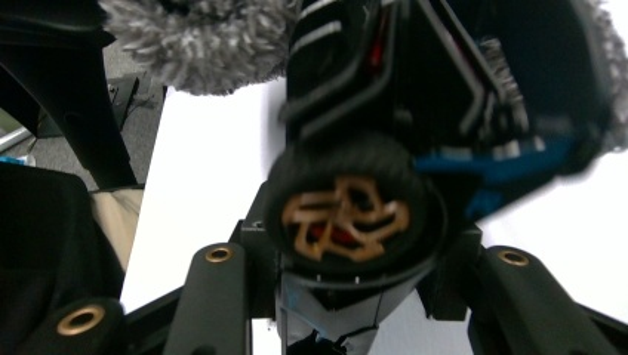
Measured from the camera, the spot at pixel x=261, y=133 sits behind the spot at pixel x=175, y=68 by 6 inches.
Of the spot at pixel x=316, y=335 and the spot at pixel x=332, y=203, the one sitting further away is the spot at pixel x=316, y=335.
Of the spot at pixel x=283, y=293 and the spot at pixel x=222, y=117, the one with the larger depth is the spot at pixel x=222, y=117.
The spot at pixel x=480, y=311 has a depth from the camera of 3 inches.
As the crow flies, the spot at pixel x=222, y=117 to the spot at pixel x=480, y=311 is 8 inches.
